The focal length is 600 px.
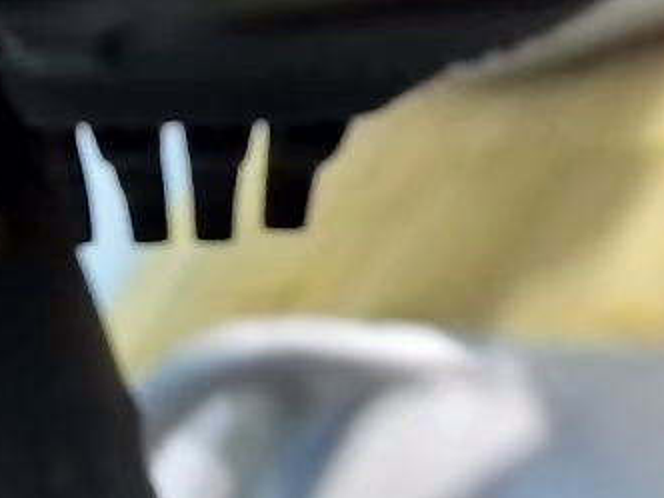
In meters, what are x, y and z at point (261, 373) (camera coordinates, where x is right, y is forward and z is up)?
(-0.019, 0.155, -0.032)

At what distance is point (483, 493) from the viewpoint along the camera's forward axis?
0.133 meters

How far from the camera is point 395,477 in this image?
0.147m

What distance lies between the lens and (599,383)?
128mm

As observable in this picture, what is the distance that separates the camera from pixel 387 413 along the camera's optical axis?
0.157 meters

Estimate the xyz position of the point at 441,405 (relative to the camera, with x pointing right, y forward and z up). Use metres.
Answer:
(0.024, 0.151, -0.037)

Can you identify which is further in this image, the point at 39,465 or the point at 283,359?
the point at 283,359

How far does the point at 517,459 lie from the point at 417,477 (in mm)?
23

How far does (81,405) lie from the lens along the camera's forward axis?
0.061m

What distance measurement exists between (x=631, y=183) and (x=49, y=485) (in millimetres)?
135

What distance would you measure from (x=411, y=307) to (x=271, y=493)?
2.70 inches

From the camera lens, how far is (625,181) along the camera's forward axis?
0.150 meters

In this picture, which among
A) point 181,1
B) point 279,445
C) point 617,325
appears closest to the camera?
point 181,1

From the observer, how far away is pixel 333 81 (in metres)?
0.063

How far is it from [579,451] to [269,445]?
7.4 cm

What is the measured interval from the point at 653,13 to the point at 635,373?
97 millimetres

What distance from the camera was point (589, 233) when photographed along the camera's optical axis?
0.150m

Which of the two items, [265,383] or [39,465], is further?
[265,383]

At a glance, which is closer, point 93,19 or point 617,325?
point 93,19

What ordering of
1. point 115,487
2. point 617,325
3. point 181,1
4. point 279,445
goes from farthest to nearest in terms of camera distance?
1. point 279,445
2. point 617,325
3. point 115,487
4. point 181,1

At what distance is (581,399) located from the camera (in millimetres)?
129

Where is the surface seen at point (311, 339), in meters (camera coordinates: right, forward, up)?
(-0.006, 0.157, -0.023)

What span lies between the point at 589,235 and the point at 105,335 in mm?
118
